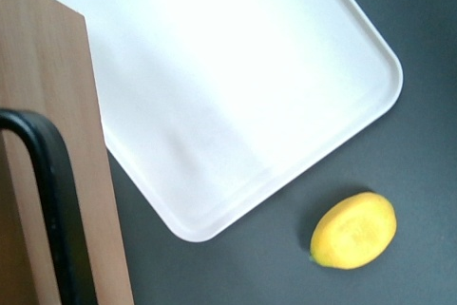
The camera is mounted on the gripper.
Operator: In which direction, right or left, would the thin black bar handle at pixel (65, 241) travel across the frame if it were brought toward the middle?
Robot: right
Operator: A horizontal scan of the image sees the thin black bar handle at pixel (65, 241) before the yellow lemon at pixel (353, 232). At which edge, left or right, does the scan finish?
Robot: right
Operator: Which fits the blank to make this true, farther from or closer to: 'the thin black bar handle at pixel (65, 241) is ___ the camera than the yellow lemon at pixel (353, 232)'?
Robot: closer to
